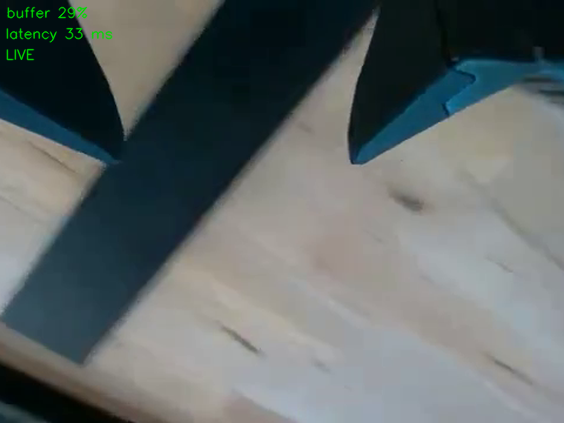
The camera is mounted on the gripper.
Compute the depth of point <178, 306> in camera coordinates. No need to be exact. About 8 in.
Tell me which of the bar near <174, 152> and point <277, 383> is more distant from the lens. point <277, 383>
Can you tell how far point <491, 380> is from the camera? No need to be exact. That's 9 in.
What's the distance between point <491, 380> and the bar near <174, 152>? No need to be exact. About 9 in, straight-line.
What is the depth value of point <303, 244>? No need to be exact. Close to 8 in.
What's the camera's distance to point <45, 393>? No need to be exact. 8 in.
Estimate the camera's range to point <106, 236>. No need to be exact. Roughly 7 in.
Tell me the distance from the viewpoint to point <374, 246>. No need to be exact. Point <374, 246> sits about 8 in away.
